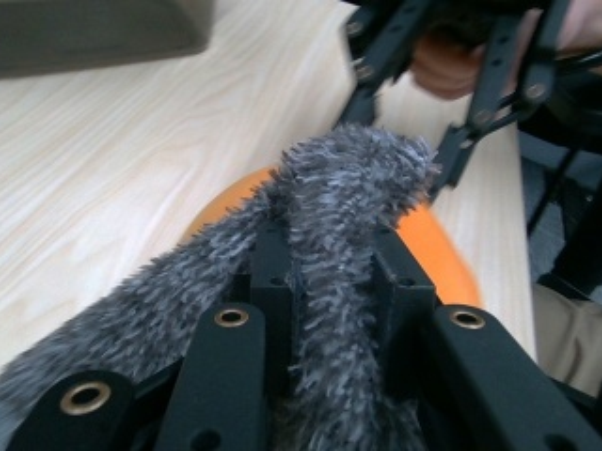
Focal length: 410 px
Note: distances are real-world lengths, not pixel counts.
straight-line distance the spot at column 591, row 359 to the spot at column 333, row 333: 37 cm.
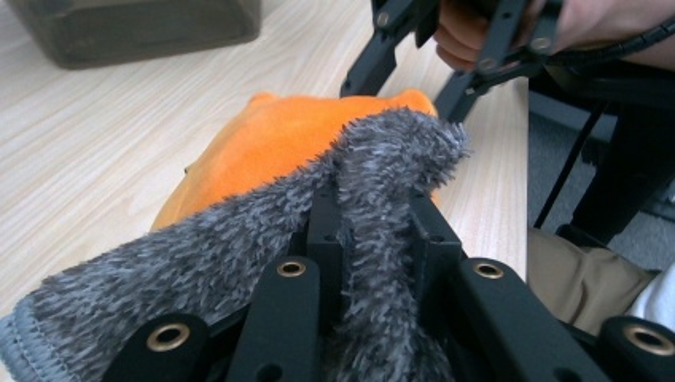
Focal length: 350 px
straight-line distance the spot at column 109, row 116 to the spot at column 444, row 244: 30 cm.
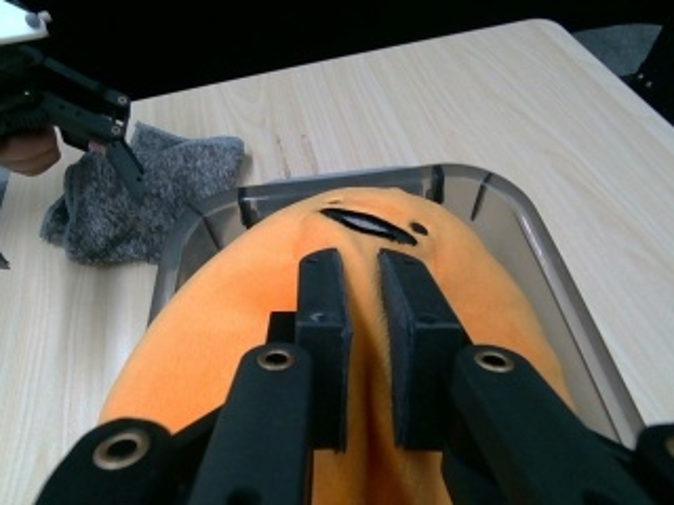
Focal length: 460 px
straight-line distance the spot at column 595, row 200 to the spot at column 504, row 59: 20 cm.
